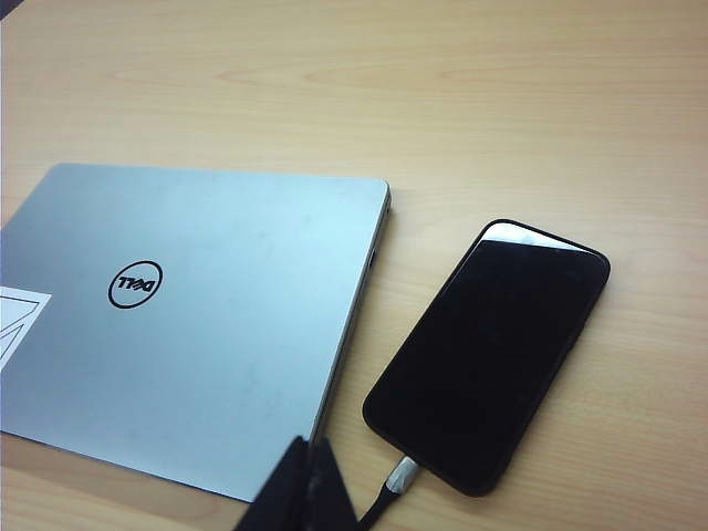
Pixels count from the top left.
1. how far point [354, 226] from point [332, 278]
Give it in millimetres.
44 millimeters
2. Measure how far point [608, 19] and point [284, 30] are from each other. Give it in millimetres.
333 millimeters
3. If I drew a straight line from point [456, 43] to point [339, 283], how long would it be, in millimetres?
299 millimeters
4. Looking at this photo, is point [51, 245] or point [332, 278] farther from where the picture was taken?
point [51, 245]
5. What's the range from the camera to point [284, 30], in millimetres?
571 millimeters
6. Find the distance between point [339, 283] and the camera. Give it in millimetres.
322 millimeters
7. Check whether the distance from the camera to point [608, 19] exceeds 900 millimeters. Return a boolean.
false
8. I'd like the distance from the camera to point [354, 226]. Give it in millimetres.
348 millimeters
